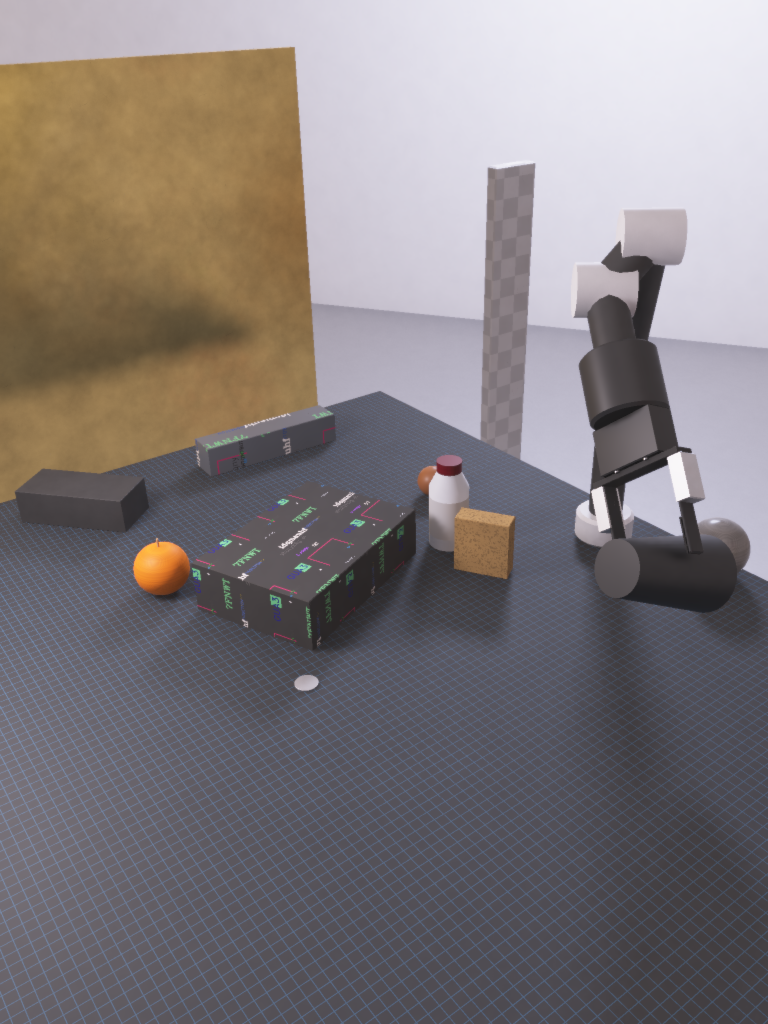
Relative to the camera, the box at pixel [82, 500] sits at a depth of 116 cm.
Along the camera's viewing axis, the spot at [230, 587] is 98 cm out.
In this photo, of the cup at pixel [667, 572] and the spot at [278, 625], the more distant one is the spot at [278, 625].
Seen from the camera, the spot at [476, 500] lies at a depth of 123 cm.
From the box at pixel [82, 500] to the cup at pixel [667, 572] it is 73 cm.
